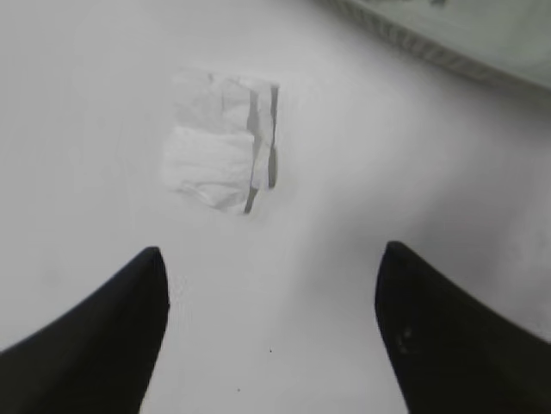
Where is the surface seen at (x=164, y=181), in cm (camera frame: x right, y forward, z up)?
(-7.3, 27.6, 0.6)

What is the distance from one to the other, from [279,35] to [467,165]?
125 millimetres

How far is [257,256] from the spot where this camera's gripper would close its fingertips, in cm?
14.9

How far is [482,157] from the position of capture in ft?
0.735

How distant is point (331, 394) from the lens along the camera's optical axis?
0.273 m

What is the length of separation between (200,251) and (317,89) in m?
0.128

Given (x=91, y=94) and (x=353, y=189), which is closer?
(x=353, y=189)

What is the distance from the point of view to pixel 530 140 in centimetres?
21.7

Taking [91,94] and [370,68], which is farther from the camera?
[91,94]

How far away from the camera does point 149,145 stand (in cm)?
27.5

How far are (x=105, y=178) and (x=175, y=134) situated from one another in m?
0.062

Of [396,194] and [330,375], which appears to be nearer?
[396,194]

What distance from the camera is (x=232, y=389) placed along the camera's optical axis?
0.293 metres

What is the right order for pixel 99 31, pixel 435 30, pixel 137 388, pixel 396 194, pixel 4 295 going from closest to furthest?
pixel 137 388
pixel 435 30
pixel 396 194
pixel 99 31
pixel 4 295

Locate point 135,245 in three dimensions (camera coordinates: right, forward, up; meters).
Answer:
(-0.097, 0.292, -0.037)

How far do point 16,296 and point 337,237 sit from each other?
254 millimetres

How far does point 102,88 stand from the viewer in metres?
0.276

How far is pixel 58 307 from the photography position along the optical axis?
1.051 feet

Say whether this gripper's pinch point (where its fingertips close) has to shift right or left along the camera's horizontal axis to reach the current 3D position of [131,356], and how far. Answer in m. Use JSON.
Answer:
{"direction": "left", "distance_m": 0.031}

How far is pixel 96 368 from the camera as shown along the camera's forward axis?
2.95 inches

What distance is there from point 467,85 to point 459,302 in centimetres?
16.5

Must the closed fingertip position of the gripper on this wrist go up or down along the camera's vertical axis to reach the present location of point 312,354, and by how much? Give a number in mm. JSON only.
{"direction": "down", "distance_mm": 78}

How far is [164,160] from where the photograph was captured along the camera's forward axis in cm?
27.3

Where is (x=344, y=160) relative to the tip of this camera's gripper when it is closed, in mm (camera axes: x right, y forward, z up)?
(40, 122, 43)

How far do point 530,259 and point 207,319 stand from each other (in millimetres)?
199

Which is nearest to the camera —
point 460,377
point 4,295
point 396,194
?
point 460,377

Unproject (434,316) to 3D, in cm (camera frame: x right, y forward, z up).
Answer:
(3.1, 8.5, -2.5)
